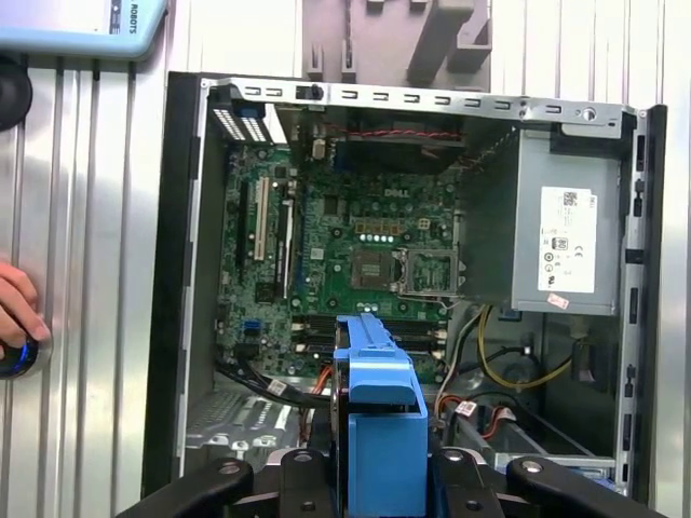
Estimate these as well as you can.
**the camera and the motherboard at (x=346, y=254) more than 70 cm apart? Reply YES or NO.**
NO.

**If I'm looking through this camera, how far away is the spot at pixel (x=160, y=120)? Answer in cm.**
Its depth is about 47.5 cm.

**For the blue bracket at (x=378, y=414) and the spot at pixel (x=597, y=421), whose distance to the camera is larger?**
It would be the spot at pixel (x=597, y=421).

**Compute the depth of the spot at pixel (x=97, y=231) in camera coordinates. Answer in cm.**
I'd say 47.1 cm.

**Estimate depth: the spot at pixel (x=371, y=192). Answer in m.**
I'd say 0.458 m.

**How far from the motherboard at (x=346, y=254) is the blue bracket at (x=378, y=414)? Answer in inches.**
They're about 13.5 in apart.

